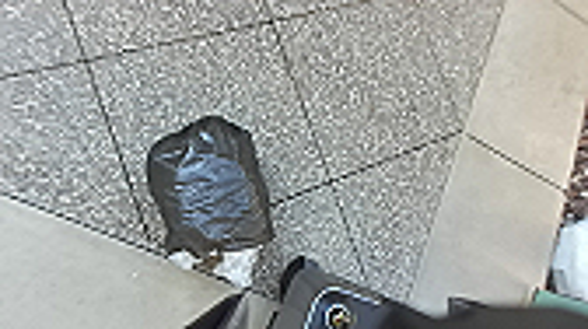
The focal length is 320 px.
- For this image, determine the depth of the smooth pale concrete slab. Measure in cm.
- Depth: 82.1 cm.
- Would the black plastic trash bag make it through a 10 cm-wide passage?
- no
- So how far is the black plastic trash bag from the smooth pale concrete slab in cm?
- About 44.7 cm.
